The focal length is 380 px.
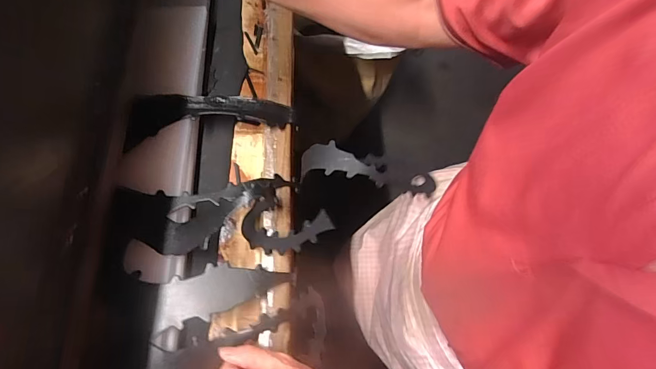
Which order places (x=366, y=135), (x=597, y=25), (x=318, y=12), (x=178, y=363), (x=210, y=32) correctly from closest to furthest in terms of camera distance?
1. (x=597, y=25)
2. (x=178, y=363)
3. (x=318, y=12)
4. (x=210, y=32)
5. (x=366, y=135)

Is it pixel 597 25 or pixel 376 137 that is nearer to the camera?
pixel 597 25

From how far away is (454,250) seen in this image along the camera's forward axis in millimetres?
340

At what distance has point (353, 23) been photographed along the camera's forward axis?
41.0cm

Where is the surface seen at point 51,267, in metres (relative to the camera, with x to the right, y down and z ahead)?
(-0.306, 0.092, 0.416)

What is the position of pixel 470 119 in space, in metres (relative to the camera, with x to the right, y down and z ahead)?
(0.558, -0.256, 1.476)

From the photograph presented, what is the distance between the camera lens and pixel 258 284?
15.75 inches

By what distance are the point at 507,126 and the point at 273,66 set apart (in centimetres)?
34.3

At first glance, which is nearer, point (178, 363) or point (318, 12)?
point (178, 363)

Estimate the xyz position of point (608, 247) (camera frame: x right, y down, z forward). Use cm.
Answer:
(15.1, 3.4, 20.3)

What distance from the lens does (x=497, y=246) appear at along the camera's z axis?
287 mm

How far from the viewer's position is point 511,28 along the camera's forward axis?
31.3 cm

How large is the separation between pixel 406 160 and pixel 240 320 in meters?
1.198

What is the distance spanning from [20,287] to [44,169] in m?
0.140

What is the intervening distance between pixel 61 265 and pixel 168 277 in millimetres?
134

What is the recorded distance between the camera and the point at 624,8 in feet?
0.723

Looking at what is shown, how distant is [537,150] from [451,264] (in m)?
0.127

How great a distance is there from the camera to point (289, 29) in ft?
1.808

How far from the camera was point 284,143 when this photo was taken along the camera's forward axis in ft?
1.583

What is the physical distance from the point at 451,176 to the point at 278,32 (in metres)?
0.327

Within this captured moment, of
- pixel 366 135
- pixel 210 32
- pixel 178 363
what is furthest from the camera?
pixel 366 135

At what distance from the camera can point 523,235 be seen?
26.4 cm

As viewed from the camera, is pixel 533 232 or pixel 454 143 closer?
pixel 533 232
